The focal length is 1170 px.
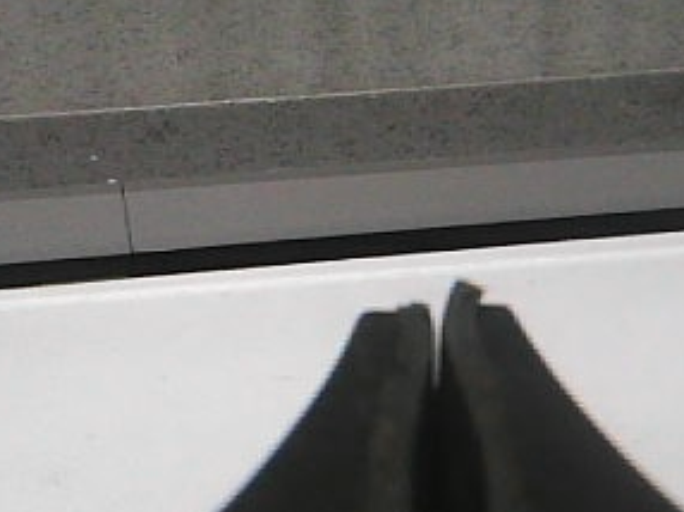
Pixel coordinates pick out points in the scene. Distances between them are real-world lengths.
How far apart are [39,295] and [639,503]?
53.8 cm

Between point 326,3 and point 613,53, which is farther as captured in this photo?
point 326,3

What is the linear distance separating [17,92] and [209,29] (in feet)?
0.353

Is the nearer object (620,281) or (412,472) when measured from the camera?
(412,472)

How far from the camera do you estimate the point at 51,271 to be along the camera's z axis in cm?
60.1

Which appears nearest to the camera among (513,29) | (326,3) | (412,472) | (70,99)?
(412,472)

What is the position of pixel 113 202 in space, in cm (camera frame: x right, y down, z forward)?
(-11.0, -2.7, 57.9)

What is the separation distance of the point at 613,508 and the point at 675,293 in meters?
0.499

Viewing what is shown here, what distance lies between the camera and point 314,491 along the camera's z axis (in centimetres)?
8.4

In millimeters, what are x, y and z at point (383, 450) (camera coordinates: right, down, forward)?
(3, 15, 91)

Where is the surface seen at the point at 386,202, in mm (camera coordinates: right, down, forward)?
(22, -27, 587)

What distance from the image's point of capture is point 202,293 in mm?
585

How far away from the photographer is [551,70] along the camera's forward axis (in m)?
0.556

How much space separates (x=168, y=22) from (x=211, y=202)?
0.118m

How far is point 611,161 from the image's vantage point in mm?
578

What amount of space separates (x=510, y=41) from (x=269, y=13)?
0.461 feet

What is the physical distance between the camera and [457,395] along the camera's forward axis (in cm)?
10.3

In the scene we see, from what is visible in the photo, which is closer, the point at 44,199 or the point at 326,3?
the point at 44,199

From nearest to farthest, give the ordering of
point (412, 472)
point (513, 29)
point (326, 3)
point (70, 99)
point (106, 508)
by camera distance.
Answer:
point (412, 472), point (106, 508), point (70, 99), point (513, 29), point (326, 3)

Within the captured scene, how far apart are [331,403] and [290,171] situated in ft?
1.561

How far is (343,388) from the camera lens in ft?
0.338

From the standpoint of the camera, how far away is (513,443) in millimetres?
90

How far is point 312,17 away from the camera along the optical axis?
24.86 inches
